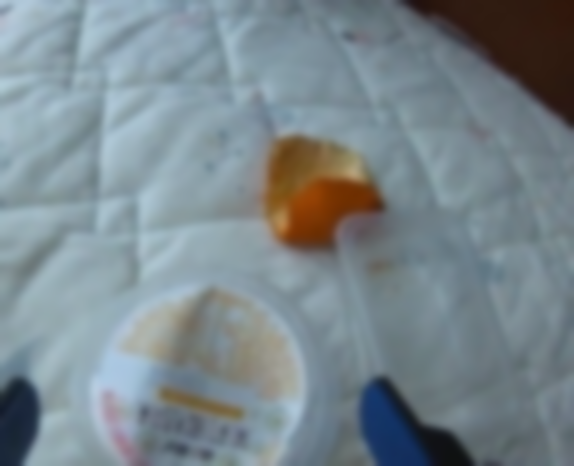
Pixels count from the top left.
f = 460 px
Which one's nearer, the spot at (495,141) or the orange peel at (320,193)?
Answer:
orange peel at (320,193)
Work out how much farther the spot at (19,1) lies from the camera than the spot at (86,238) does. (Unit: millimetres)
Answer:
59
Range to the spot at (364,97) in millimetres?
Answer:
246
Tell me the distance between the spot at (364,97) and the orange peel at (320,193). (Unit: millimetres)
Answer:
99
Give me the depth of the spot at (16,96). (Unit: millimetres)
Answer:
179
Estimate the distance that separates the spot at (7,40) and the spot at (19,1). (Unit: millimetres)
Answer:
43
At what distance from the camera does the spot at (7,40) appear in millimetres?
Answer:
196
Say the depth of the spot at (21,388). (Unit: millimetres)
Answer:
90
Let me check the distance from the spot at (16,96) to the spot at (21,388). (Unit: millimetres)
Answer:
149
